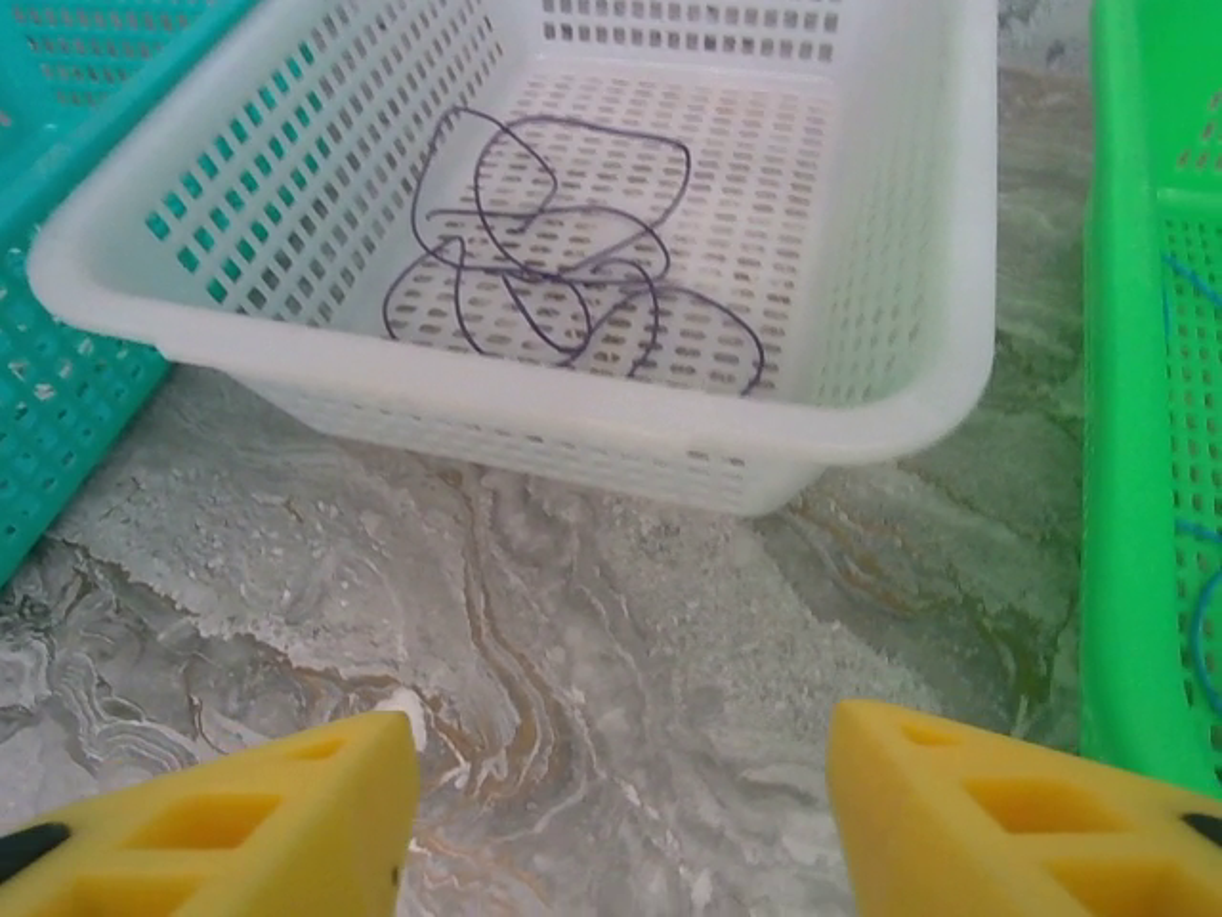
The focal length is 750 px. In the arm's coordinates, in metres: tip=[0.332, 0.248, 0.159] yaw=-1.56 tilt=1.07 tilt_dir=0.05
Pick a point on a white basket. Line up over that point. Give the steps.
White basket: at (837, 119)
Spot straight below the gripper: (664, 882)
Gap right in the image ~ 0.110 m
Gap up in the image ~ 0.341 m
Image right, in the arm's axes = (cos(yaw), sin(yaw)) = (cos(-1.56), sin(-1.56)) = (0.011, -1.000)
Image up, in the arm's axes = (-sin(yaw), cos(yaw)) = (1.000, 0.011)
Move = gap right * image right + gap up * image up = 0.110 * (0.011, -1.000) + 0.341 * (1.000, 0.011) = (0.342, -0.106) m
Target = tip + move = (0.332, 0.248) + (0.342, -0.106) = (0.674, 0.142) m
Distance to move = sqrt(0.342**2 + (-0.106)**2) = 0.358 m
Lined up before the move (within 0.02 m)? 0.358 >= 0.02, so no
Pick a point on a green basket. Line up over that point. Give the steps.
Green basket: at (1152, 562)
Spot straight below the gripper: (664, 882)
Gap right in the image ~ 0.102 m
Gap up in the image ~ 0.041 m
Image right, in the arm's axes = (cos(yaw), sin(yaw)) = (cos(-1.56), sin(-1.56)) = (0.011, -1.000)
Image up, in the arm's axes = (-sin(yaw), cos(yaw)) = (1.000, 0.011)
Move = gap right * image right + gap up * image up = 0.102 * (0.011, -1.000) + 0.041 * (1.000, 0.011) = (0.042, -0.102) m
Target = tip + move = (0.332, 0.248) + (0.042, -0.102) = (0.374, 0.146) m
Distance to move = sqrt(0.042**2 + (-0.102)**2) = 0.110 m
Lined up before the move (within 0.02 m)? 0.110 >= 0.02, so no
